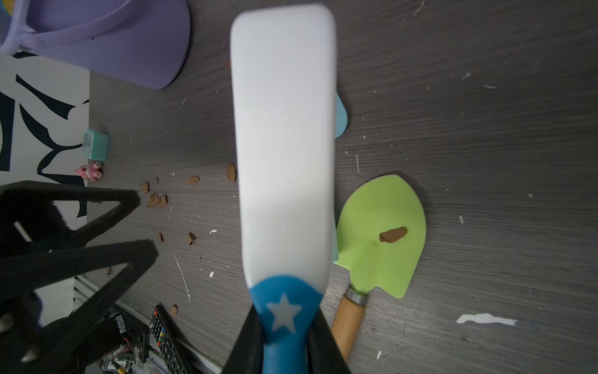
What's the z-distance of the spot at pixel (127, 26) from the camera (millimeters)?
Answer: 261 millimeters, roughly.
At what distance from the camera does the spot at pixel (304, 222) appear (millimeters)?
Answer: The spot at pixel (304, 222) sits about 70 millimeters away.
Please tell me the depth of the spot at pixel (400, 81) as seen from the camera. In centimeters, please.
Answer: Estimated at 19.0 centimeters.
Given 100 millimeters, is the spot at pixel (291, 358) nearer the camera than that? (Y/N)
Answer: Y.
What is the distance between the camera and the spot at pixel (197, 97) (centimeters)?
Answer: Looks like 34.3 centimeters.
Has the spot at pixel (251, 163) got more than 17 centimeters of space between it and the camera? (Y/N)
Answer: N.
